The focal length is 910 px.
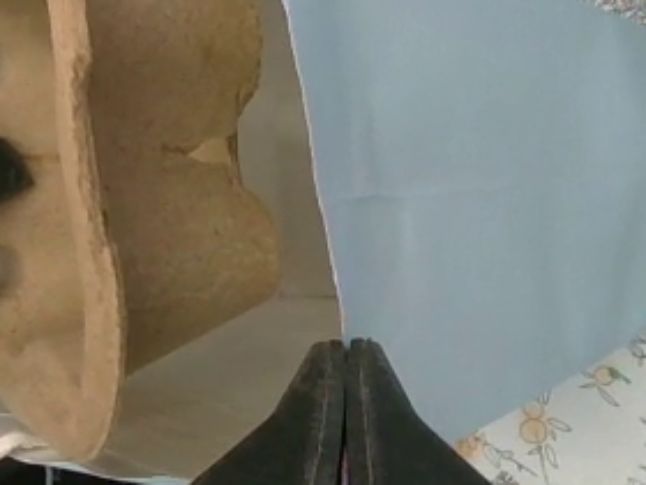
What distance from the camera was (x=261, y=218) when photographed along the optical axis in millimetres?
177

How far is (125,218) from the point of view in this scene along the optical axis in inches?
6.21

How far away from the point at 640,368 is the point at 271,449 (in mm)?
313

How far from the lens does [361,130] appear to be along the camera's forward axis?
0.176 meters

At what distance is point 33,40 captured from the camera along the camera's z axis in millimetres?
198

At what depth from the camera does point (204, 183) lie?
0.563 feet

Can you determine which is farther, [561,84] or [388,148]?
[561,84]

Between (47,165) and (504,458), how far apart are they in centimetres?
27.7

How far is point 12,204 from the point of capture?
209mm

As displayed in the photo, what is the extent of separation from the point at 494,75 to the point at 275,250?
0.271 ft

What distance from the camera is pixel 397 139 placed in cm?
18.7

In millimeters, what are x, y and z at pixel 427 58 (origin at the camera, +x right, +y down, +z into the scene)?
(23, -40, 198)

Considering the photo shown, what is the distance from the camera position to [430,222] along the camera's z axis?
0.196 m

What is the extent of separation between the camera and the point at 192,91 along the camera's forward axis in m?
0.170

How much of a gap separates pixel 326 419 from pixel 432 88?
0.359 feet

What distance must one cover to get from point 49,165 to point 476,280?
10.1 centimetres

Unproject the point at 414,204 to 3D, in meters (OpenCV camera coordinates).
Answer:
(0.019, -0.008, 0.191)

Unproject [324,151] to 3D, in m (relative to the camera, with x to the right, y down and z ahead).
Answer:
(0.000, -0.017, 0.167)

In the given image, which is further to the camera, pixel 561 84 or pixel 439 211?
pixel 561 84

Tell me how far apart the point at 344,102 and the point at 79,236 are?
0.058 meters
